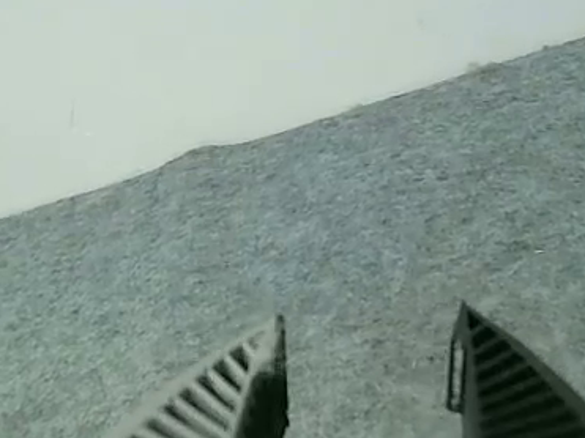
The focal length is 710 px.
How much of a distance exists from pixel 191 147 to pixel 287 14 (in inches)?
4.25

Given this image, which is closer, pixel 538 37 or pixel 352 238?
pixel 352 238

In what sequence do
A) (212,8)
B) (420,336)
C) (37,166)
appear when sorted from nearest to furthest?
(420,336), (212,8), (37,166)

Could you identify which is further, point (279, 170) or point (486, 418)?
point (279, 170)

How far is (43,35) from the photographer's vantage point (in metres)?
0.428

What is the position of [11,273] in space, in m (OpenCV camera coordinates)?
(-0.160, 0.031, 0.427)

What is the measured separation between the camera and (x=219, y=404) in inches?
3.98

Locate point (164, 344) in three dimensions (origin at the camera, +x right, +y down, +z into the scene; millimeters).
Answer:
(-57, 57, 329)

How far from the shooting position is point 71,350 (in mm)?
350

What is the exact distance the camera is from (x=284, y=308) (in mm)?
322

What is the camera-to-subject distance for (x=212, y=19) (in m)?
0.424

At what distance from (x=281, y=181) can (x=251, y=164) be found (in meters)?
0.035

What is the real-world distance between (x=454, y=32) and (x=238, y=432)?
38.0cm

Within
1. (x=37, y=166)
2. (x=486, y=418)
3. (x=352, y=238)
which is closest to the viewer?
(x=486, y=418)

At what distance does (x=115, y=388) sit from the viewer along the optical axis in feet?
1.038

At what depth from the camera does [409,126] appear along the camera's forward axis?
41.4cm

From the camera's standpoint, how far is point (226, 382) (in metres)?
0.107

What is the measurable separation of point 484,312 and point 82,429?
0.172 metres

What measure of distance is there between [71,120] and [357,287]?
23.7cm

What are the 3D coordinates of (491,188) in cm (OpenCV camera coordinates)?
(9.7, -1.5, 34.2)

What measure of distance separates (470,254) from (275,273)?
9.4 centimetres

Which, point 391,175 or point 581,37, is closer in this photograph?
point 391,175

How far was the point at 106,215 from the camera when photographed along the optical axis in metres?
0.447
